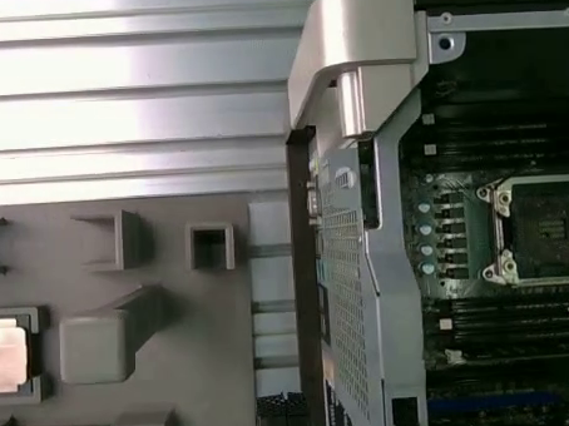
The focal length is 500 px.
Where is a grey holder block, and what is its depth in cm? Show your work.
Location: (100, 341)
Edge pixels: (101, 309), (129, 375)
Span in the image = sqrt((129 - 101)^2 + (375 - 309)^2) = 72 px
Actual span ≈ 3.0 cm
Depth = focal length * actual span / span in the image = 500 * 3.0 / 72 = 20.8 cm
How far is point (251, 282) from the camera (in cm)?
35.5
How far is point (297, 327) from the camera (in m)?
0.342
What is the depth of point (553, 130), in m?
0.343
